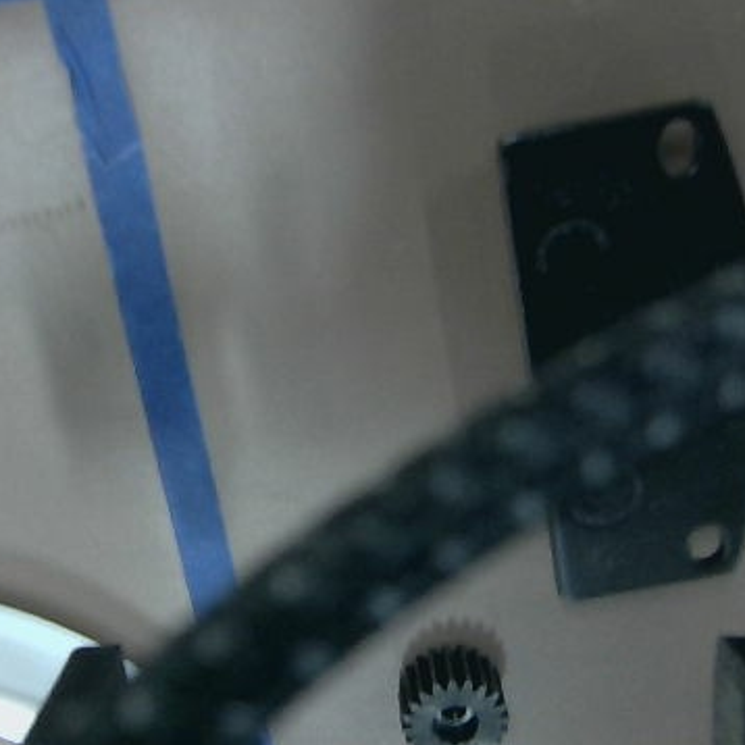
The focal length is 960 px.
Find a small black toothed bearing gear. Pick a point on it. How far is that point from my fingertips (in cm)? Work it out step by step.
Where the fingertips would meet: pixel (413, 662), depth ≈ 16.0 cm
Small black toothed bearing gear: pixel (450, 696), depth ≈ 19.6 cm
Forward = object depth - fingertip depth = 19.6 - 16.0 = 3.6 cm
Right of the fingertips ≈ 1.0 cm
Down from the fingertips ≈ 2.0 cm
Straight-line distance = sqrt(forward^2 + right^2 + down^2) = sqrt(3.6^2 + 1.0^2 + 2.0^2) = 4.2 cm
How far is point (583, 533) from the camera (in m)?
0.178
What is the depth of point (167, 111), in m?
0.163
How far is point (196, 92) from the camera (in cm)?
16.2
